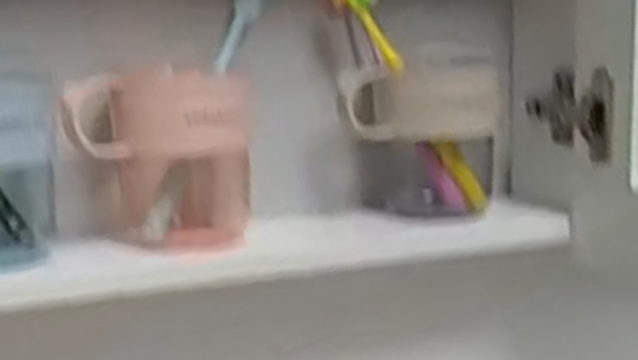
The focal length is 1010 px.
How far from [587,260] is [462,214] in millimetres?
88

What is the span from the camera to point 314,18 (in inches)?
27.20

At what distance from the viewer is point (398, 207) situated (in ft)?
2.265

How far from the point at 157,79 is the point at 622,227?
0.302 metres

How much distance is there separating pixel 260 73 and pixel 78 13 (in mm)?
122

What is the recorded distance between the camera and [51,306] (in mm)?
611

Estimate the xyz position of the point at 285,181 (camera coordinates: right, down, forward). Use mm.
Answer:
(-23, 1, 686)

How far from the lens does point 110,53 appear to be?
2.168 ft

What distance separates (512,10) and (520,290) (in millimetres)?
207

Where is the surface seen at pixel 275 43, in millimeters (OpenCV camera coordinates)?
(-29, -91, 683)

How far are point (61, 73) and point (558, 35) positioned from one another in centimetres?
33.2

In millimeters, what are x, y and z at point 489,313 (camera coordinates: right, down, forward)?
(119, 93, 696)

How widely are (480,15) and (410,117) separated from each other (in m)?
0.122

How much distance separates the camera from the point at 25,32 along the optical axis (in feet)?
2.157

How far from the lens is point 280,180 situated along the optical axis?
0.685 metres

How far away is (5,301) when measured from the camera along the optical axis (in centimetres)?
60.2

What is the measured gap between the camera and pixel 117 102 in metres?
0.596

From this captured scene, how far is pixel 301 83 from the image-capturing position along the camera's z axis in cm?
68.4
